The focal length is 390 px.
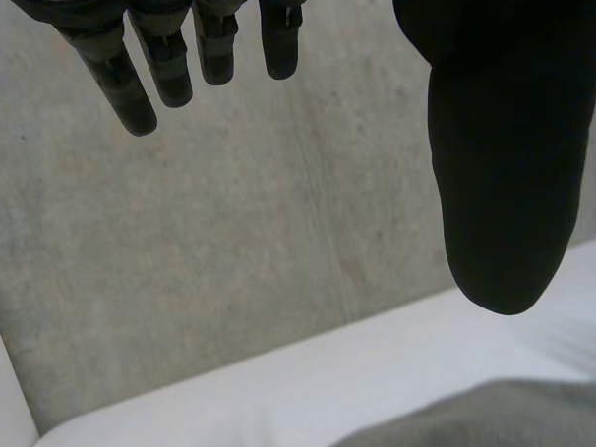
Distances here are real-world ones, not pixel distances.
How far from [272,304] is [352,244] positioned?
0.186 metres

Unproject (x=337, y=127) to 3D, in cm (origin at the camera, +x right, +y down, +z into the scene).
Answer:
(7.3, -17.7, 71.0)

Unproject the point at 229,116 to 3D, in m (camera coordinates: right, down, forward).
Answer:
(-0.118, -0.186, 0.668)

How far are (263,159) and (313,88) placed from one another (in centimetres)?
15.7

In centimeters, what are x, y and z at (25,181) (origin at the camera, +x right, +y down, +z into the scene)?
(-43.6, -6.7, 60.8)

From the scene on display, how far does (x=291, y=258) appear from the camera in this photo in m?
0.710

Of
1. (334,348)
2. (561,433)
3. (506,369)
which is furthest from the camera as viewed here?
(334,348)

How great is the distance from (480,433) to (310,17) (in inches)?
26.65

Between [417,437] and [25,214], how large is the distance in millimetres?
651

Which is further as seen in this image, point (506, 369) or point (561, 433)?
point (506, 369)

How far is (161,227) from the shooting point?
65.7 centimetres

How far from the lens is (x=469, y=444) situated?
397 mm

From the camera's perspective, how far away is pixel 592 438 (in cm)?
37.7

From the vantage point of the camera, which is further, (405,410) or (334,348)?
(334,348)

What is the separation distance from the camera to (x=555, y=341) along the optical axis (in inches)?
21.18

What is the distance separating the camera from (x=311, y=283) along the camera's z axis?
0.721 m

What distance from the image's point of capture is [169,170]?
2.143 ft

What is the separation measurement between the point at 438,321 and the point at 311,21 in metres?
0.574

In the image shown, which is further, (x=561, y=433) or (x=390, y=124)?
(x=390, y=124)

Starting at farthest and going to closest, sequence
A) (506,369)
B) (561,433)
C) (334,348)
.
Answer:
(334,348) > (506,369) > (561,433)

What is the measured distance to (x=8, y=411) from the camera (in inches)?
22.58

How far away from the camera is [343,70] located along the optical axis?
0.705 meters

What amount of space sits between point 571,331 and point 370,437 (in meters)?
0.343
